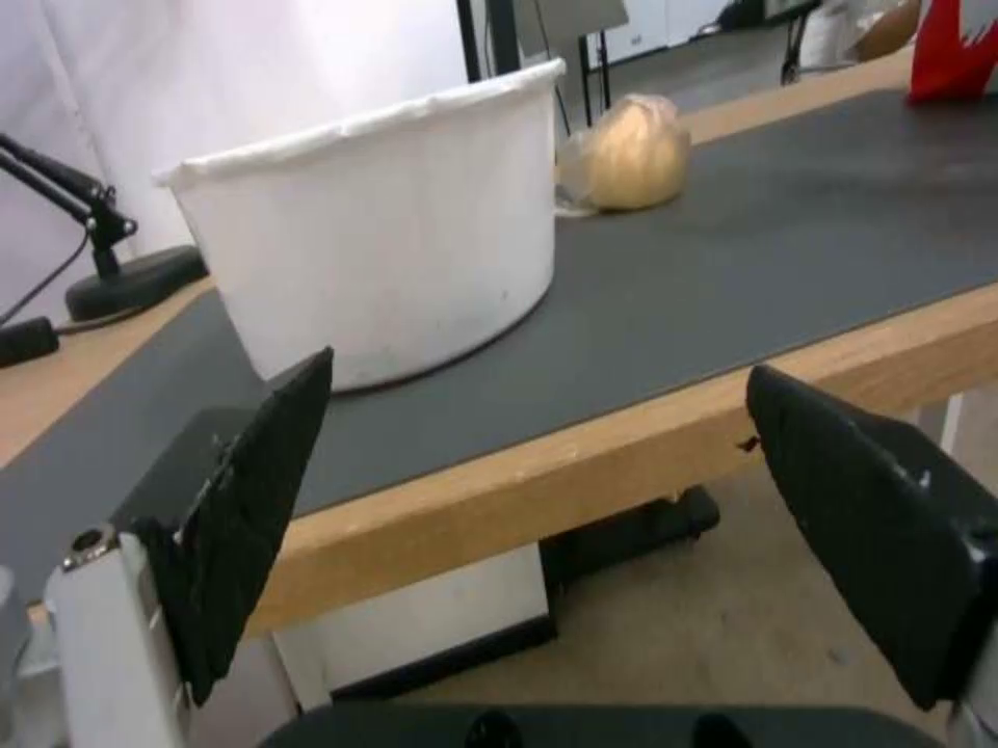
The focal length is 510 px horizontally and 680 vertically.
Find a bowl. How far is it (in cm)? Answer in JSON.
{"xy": [384, 238], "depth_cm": 23.0}
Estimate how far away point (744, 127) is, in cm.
59.1
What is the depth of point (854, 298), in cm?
23.1
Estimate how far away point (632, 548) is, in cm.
122.2
